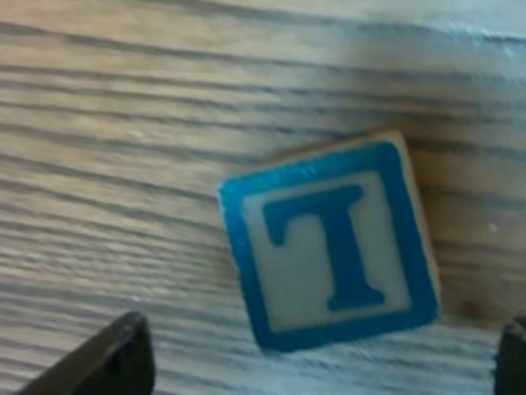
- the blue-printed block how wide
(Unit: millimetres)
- 30mm
